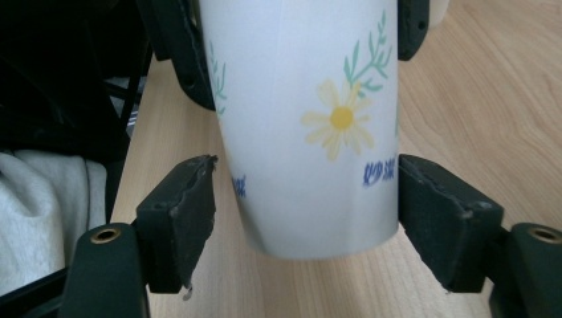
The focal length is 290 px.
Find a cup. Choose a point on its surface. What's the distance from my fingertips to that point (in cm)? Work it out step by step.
Where the fingertips would meet: pixel (303, 175), depth ≈ 11.2 cm
Cup: pixel (301, 54), depth ≈ 6.0 cm
Forward = object depth - fingertip depth = 6.0 - 11.2 = -5.2 cm
Right of the fingertips ≈ -0.4 cm
Down from the fingertips ≈ -2.8 cm
Total distance = sqrt(forward^2 + right^2 + down^2) = sqrt((-5.2)^2 + (-0.4)^2 + (-2.8)^2) = 5.9 cm
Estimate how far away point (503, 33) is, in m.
0.26
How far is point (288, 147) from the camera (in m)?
0.07
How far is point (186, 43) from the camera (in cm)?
8.2
